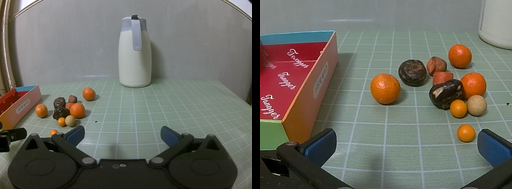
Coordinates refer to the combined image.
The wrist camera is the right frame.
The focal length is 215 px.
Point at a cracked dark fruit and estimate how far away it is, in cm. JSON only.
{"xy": [445, 94], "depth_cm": 25.0}
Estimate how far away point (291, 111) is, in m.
0.169
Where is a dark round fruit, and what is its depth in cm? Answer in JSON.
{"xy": [412, 72], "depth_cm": 30.7}
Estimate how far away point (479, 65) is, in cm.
37.8
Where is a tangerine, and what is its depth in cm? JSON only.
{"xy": [385, 89], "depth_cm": 25.7}
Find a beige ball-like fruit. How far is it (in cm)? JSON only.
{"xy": [476, 105], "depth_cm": 24.6}
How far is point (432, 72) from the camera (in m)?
0.328
